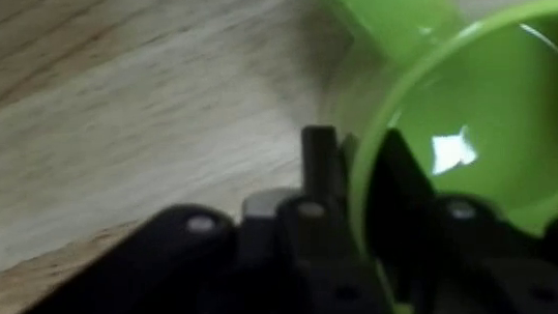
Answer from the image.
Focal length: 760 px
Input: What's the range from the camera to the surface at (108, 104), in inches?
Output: That's 9.6 in.
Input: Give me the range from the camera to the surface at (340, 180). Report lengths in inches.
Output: 5.7 in or so.
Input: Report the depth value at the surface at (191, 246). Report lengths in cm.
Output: Roughly 11.6 cm from the viewpoint.
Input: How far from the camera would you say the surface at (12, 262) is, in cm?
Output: Estimated at 25.8 cm.
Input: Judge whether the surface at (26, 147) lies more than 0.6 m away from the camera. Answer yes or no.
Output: no
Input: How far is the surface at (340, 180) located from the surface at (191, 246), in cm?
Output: I'd say 3.9 cm.
